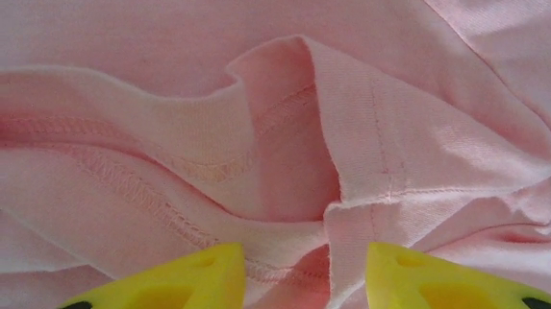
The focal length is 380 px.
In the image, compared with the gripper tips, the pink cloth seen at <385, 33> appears higher.
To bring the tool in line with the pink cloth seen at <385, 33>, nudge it right.
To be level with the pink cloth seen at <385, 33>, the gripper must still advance 2 in.
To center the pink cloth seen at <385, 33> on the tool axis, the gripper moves 1 in to the right and 2 in up.
